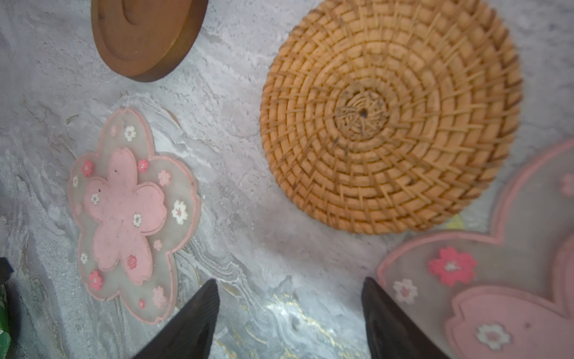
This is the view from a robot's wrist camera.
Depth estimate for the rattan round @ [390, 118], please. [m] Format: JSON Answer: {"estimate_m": 0.09}
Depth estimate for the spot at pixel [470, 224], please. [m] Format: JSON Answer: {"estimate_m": 0.08}
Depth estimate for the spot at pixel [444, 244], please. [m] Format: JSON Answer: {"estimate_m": 0.08}
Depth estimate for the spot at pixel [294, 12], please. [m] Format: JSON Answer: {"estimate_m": 0.11}
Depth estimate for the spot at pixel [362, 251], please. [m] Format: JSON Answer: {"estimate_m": 0.10}
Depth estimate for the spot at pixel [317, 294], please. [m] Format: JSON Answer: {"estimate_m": 0.11}
